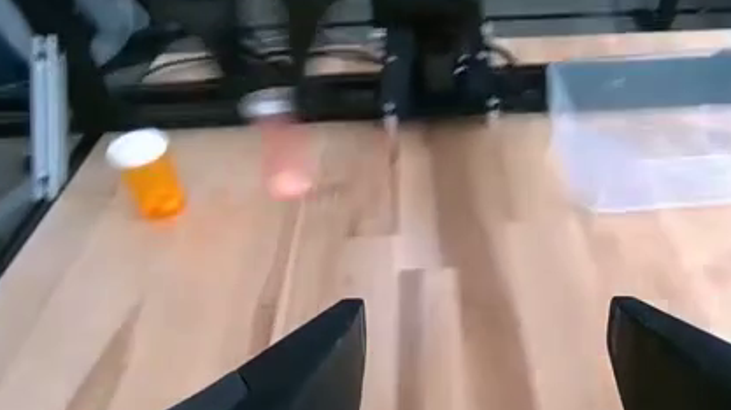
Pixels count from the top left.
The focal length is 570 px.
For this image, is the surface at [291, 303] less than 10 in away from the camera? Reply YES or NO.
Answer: NO
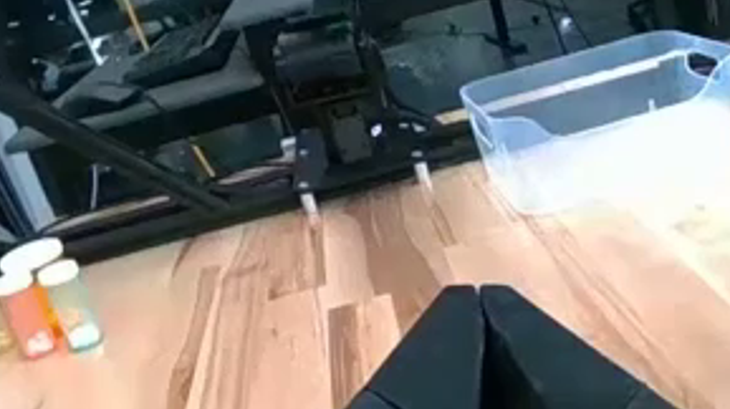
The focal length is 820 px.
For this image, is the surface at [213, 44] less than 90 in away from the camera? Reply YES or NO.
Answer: YES
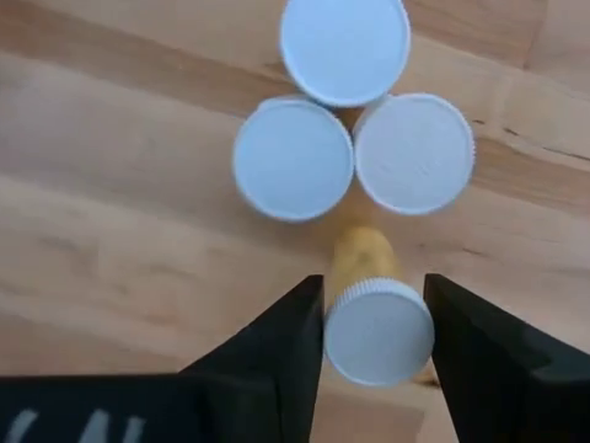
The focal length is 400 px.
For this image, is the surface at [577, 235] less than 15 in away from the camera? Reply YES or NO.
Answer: YES
